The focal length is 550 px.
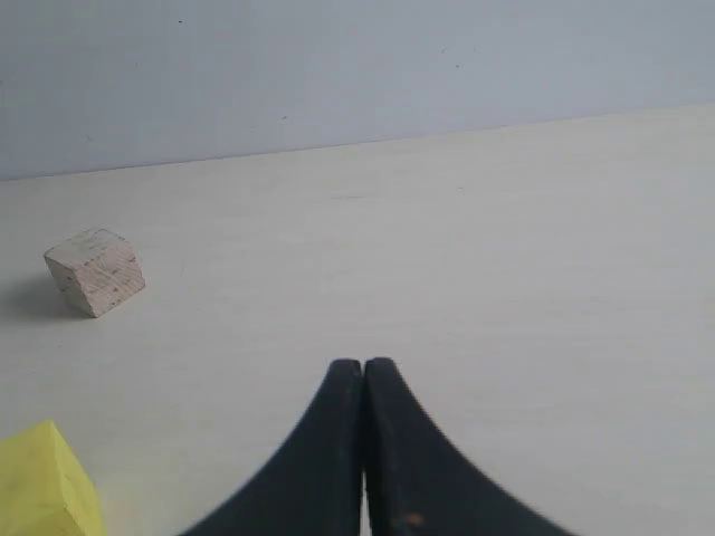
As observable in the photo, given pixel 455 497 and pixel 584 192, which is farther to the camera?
pixel 584 192

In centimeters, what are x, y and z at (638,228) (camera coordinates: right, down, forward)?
(24.2, -1.7, 47.6)

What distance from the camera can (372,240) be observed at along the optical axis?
0.50 m

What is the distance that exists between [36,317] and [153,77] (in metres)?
0.31

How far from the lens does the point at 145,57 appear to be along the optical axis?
0.63 m

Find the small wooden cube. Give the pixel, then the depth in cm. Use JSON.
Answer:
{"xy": [97, 271], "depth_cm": 43.8}

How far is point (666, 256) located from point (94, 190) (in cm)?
59.6

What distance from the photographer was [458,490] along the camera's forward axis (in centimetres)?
7.0

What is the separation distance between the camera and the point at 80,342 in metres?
0.42

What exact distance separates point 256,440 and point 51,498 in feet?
0.37

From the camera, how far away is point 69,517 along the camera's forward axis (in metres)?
0.25

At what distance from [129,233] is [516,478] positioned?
1.416ft

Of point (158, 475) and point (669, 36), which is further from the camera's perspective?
point (669, 36)

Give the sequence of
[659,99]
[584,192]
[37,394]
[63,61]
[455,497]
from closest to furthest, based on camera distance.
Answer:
[455,497] → [37,394] → [584,192] → [63,61] → [659,99]

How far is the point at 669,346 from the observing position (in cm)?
35.8

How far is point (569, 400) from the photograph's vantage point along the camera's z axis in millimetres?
331

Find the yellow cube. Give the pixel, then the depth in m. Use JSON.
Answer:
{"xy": [46, 485], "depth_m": 0.245}

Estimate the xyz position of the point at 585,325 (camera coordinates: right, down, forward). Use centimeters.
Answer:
(15.9, 5.4, 38.2)

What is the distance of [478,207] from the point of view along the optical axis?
530 millimetres
